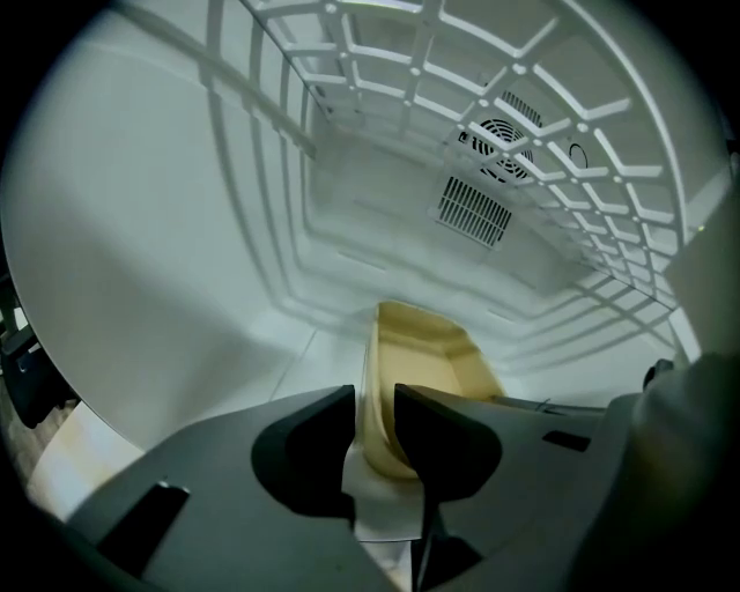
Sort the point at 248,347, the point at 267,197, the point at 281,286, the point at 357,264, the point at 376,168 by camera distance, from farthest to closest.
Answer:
the point at 357,264 > the point at 281,286 > the point at 376,168 > the point at 248,347 > the point at 267,197

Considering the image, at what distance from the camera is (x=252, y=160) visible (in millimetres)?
73

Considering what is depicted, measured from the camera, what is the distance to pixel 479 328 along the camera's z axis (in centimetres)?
23.3

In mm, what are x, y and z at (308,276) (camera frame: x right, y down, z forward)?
(-79, -27, 208)

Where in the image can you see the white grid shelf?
(485, 80)

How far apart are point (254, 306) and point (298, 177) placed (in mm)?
121

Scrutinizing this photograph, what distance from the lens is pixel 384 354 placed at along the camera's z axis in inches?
6.14

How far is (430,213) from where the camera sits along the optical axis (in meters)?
0.173

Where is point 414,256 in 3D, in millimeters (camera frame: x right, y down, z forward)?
(50, -49, 195)

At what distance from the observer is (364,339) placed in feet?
0.696

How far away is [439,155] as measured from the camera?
0.144 m

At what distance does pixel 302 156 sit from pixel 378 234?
0.349 feet

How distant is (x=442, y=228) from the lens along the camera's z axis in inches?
7.06

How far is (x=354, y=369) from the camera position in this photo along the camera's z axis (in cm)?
17.2

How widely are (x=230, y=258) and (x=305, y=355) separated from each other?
4.47 inches

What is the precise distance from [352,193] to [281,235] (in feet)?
0.274

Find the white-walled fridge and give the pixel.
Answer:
(150, 266)

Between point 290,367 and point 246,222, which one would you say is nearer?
point 246,222

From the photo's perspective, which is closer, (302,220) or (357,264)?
(302,220)
